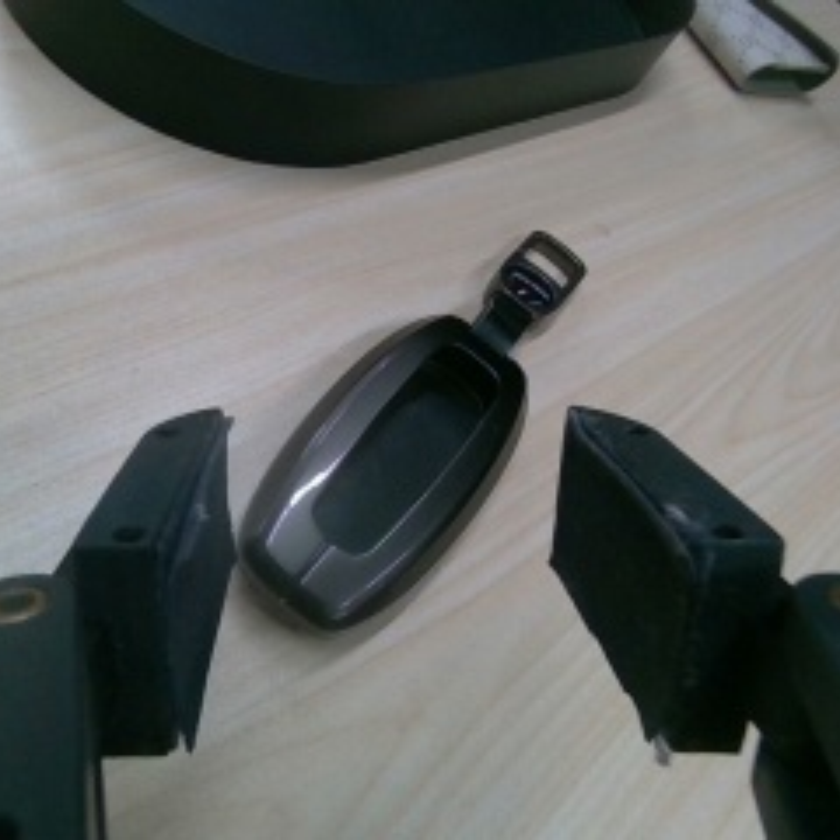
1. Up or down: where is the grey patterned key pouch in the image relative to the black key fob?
up
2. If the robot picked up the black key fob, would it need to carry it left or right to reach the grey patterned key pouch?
right
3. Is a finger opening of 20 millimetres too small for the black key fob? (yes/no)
yes
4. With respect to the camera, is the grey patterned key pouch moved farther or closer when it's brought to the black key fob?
closer
